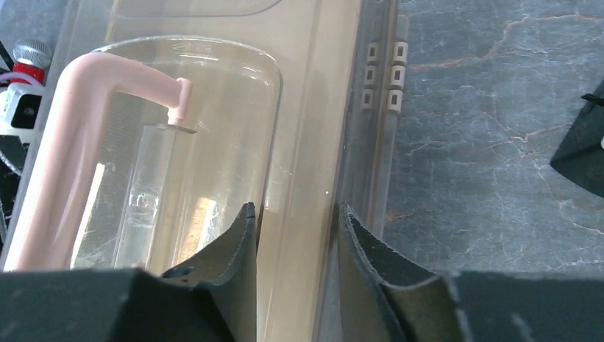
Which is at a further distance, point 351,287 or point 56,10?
point 56,10

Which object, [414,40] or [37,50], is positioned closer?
[414,40]

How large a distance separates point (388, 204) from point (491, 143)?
114mm

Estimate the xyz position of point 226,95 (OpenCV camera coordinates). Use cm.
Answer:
(-5.0, -5.0, 21.3)

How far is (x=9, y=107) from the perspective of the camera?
1.028 feet

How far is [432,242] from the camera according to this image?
30.9 cm

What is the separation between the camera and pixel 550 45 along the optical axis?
30.0cm

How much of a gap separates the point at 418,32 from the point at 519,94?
121mm

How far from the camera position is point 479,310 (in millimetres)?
30

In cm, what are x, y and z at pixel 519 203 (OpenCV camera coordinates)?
(20.1, 3.0, 28.9)

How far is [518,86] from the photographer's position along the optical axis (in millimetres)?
304

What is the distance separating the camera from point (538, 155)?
0.289 m

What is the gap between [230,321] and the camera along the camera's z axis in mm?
65

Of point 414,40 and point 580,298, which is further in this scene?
point 414,40

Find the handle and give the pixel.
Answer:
(57, 158)

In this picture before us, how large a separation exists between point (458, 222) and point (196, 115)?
25.4cm

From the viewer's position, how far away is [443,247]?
0.999ft

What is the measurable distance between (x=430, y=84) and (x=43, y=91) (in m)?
0.409
